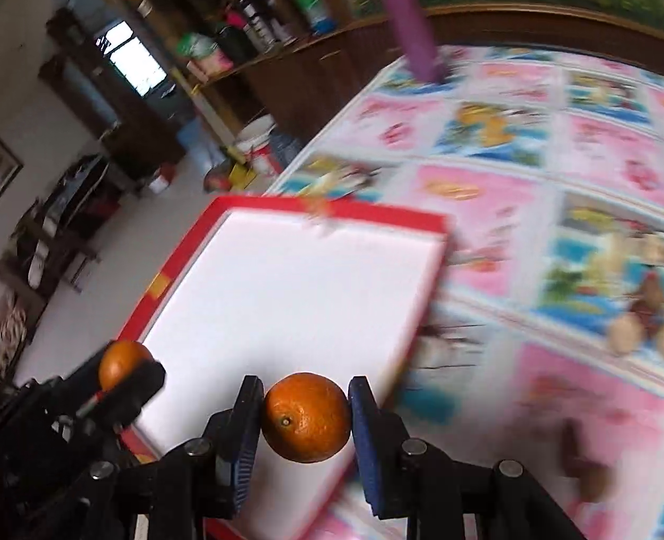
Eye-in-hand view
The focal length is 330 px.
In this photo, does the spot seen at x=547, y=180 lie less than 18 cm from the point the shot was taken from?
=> no
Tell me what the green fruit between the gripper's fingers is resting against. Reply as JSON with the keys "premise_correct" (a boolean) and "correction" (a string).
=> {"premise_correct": false, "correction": "The fruit between the gripper's fingers is orange, not green, and it appears to be held by the fingertips."}
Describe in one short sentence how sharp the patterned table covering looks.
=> The patterned table covering looks blurry, especially toward the right side.
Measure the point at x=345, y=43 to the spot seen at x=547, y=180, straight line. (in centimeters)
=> 131.5
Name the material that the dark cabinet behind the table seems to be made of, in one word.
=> Wood
